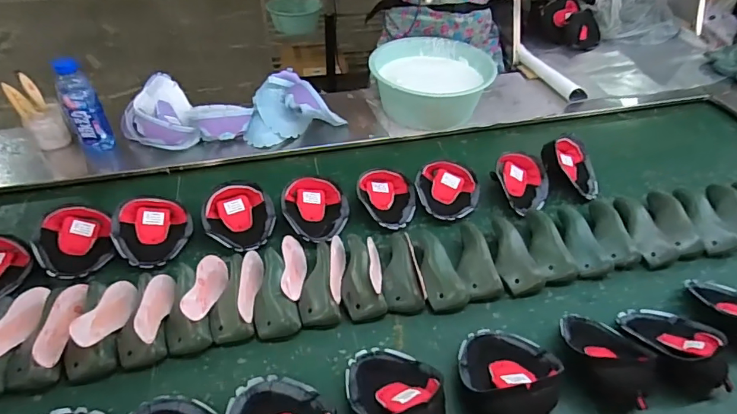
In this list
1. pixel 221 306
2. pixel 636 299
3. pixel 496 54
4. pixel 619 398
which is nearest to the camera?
pixel 619 398

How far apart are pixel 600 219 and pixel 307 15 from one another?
210.8 centimetres

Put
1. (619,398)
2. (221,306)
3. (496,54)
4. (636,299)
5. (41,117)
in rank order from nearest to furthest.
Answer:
(619,398) < (221,306) < (636,299) < (41,117) < (496,54)

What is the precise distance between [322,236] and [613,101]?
1.018 meters

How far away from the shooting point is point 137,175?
1.045 meters

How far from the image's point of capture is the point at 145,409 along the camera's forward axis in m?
0.622

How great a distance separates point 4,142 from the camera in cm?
110.1

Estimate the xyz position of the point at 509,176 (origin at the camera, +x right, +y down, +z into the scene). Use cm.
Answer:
(30.8, -6.7, 102.0)

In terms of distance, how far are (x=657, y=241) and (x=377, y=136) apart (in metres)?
0.640

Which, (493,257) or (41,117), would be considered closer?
(493,257)

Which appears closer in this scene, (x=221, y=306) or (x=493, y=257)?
(x=221, y=306)

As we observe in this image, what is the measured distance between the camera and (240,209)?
0.922m

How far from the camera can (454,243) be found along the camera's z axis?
0.928 metres

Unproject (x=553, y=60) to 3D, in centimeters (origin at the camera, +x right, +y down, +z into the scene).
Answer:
(60.5, -47.9, 152.2)

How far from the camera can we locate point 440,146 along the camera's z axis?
1147 millimetres

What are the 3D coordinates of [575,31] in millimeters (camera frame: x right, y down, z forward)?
(686, -582, 1543)

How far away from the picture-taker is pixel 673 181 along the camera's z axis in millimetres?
1099

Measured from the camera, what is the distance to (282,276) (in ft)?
2.533

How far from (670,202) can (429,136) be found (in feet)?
1.780

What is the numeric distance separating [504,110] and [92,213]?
102.0 cm

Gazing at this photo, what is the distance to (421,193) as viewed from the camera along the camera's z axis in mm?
969

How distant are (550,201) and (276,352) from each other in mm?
676

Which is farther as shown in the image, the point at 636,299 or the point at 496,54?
the point at 496,54
